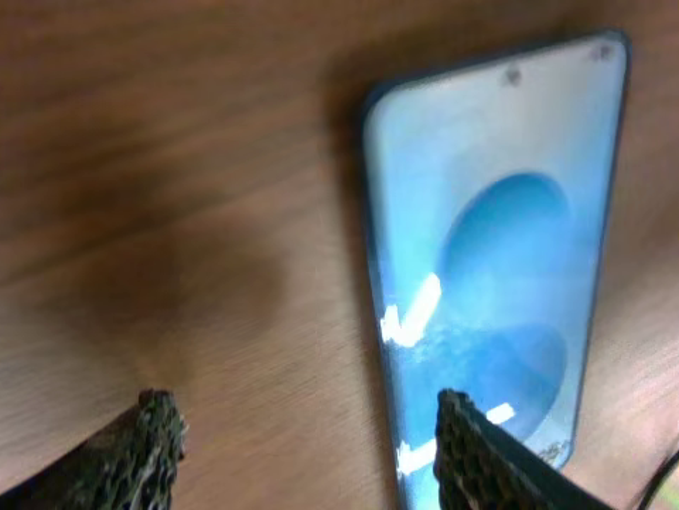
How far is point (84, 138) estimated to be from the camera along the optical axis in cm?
7.8

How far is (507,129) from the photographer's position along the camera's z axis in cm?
10.9

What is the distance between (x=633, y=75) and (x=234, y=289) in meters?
0.134

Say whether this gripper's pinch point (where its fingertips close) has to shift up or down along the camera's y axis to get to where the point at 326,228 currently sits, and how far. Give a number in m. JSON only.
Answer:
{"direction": "up", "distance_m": 0.040}

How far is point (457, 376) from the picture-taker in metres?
0.132

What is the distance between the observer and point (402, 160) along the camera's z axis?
99mm

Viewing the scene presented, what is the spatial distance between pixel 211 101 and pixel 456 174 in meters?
0.056

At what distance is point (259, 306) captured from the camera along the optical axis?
0.347ft

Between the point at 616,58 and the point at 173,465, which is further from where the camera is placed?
the point at 616,58

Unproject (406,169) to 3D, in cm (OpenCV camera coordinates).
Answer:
(1.4, -1.8, 10.0)

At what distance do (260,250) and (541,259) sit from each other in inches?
3.14

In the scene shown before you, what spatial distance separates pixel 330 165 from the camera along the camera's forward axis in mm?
103

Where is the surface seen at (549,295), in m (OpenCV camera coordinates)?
(0.062, 0.012, 0.139)

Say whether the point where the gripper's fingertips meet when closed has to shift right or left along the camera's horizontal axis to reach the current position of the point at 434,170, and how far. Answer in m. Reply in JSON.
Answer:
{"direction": "right", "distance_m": 0.027}

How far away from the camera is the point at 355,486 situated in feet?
0.473

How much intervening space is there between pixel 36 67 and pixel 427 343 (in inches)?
4.06

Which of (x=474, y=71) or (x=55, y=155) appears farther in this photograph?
(x=474, y=71)

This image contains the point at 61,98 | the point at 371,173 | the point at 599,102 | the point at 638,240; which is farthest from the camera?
the point at 638,240

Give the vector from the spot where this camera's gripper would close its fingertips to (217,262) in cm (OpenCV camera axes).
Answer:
(-2.0, -3.2, 0.2)

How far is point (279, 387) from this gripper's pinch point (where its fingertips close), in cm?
2.4

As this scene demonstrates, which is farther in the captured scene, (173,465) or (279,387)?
(279,387)

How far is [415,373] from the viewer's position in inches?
4.89

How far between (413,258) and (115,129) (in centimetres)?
6.9

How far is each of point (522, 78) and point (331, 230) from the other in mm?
55

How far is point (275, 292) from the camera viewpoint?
4.20 inches

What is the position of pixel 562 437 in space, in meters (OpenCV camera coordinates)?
(0.082, 0.067, 0.173)

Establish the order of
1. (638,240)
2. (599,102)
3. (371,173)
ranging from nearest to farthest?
(371,173) → (599,102) → (638,240)
